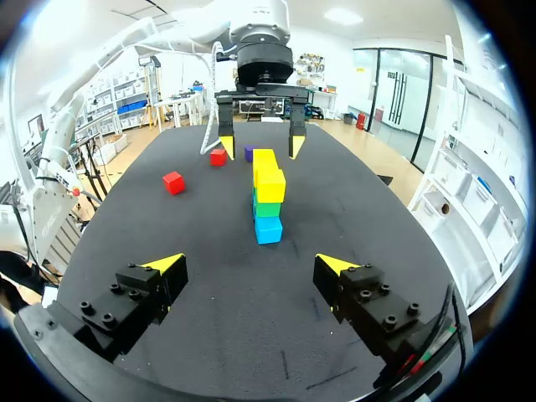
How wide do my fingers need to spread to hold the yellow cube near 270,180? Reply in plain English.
Best guess: 3 cm.
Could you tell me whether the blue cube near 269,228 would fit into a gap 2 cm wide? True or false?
False
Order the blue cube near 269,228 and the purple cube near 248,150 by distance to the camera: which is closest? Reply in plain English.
The blue cube is closer.
